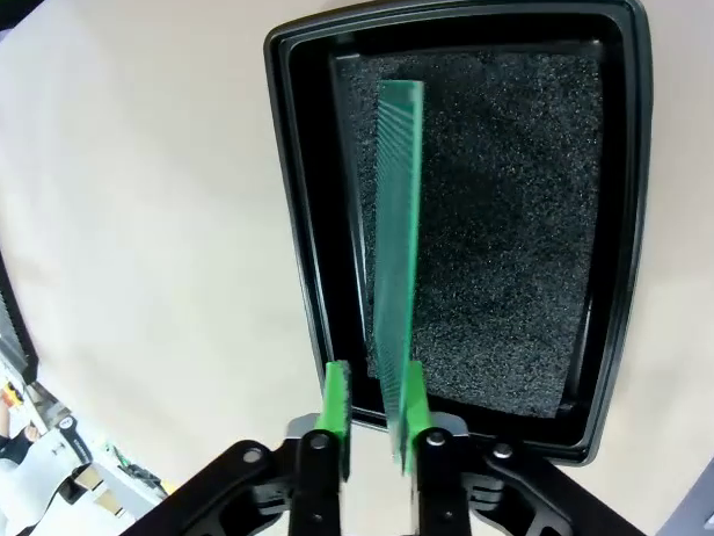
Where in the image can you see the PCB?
[399,221]

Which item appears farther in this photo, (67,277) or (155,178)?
(67,277)

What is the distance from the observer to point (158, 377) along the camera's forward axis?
1.168 feet

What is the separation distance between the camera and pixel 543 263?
15.4 centimetres

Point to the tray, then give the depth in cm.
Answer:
[496,222], 15.8 cm

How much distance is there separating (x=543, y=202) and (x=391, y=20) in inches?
3.45

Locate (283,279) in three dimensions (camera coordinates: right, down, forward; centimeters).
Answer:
(-4.1, 0.6, 23.0)

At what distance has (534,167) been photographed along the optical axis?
14.2 cm

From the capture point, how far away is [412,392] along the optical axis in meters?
0.123

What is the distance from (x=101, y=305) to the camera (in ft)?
1.179

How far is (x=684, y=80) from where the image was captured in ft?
0.355

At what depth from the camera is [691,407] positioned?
149 mm

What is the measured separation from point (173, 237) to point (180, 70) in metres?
0.111

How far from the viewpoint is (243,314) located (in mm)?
258

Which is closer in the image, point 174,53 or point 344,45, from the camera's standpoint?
point 344,45

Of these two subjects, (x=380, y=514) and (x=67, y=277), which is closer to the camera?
(x=380, y=514)

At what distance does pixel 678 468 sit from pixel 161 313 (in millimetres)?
370

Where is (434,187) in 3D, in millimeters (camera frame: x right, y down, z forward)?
(31, -33, 165)

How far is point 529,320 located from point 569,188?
0.058 metres
